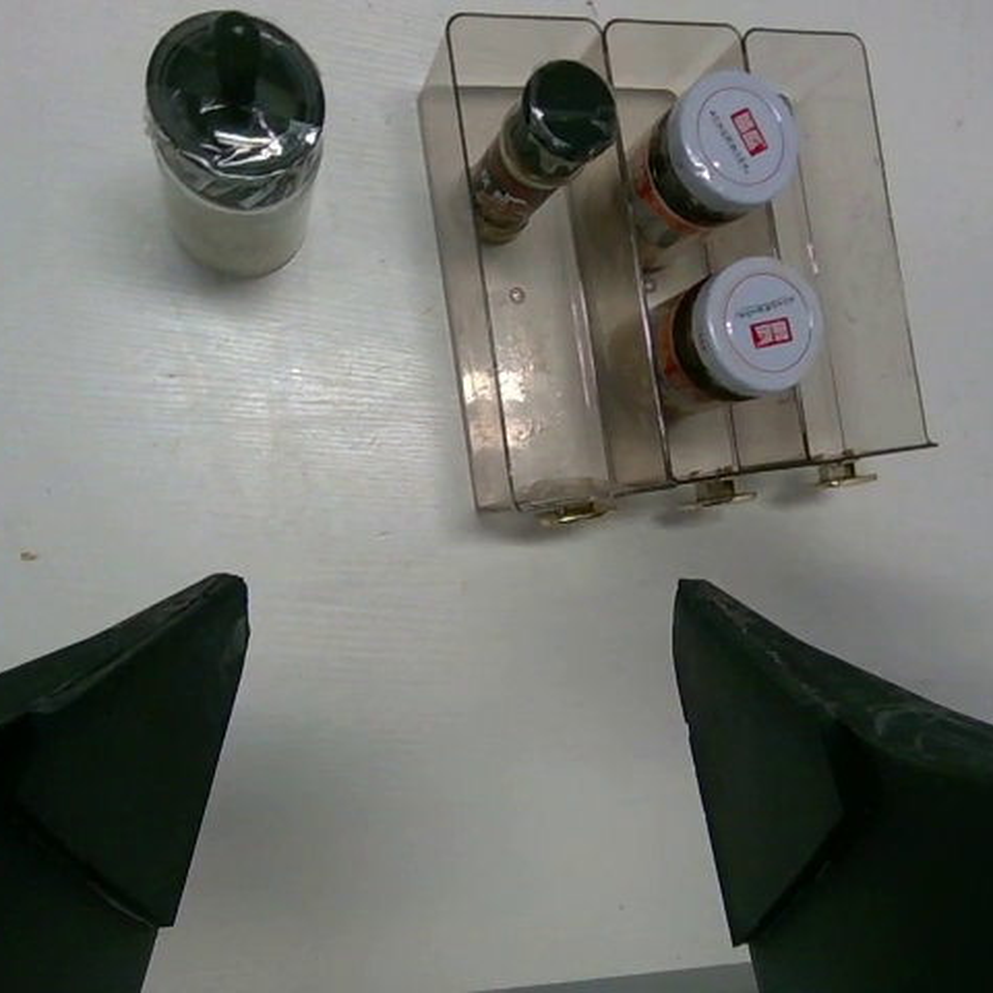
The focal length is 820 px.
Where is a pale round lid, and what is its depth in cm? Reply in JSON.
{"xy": [733, 135], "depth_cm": 35.8}
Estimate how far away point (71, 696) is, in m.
0.089
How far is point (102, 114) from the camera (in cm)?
37.3
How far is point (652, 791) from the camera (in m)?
0.438
